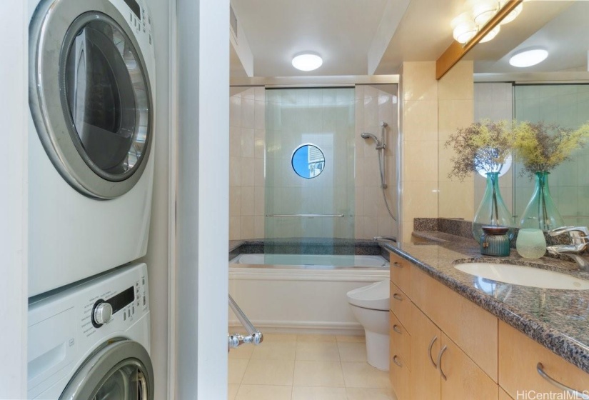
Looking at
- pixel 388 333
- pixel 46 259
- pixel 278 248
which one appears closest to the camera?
pixel 46 259

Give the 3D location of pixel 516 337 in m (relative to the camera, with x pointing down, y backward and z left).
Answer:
(0.31, -0.60, -0.51)

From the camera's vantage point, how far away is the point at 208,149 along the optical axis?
22.5 inches

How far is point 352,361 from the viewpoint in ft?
6.06

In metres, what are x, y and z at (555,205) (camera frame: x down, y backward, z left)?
(0.02, -1.18, -1.18)

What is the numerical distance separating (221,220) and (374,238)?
2.74 meters

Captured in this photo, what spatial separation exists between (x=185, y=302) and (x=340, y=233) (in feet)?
8.27

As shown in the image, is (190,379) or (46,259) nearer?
(46,259)

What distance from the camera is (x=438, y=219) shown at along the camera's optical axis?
228 cm

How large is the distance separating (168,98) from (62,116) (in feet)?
1.14

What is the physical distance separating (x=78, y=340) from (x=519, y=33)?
225cm

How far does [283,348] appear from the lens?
6.58 feet

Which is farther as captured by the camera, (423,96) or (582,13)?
(423,96)

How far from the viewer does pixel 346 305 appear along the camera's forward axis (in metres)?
2.21

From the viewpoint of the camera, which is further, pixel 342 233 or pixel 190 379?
pixel 342 233

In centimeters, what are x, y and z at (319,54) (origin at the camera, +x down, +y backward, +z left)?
(-153, -275, -26)

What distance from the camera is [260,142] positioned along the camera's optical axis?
3.08m

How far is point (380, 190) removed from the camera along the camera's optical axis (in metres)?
3.11

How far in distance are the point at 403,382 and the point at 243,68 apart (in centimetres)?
268

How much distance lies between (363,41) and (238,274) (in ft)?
8.17

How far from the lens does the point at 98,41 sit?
22.5 inches

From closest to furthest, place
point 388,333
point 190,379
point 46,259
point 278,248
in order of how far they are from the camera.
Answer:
point 46,259 → point 190,379 → point 388,333 → point 278,248

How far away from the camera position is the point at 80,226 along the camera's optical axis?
51cm
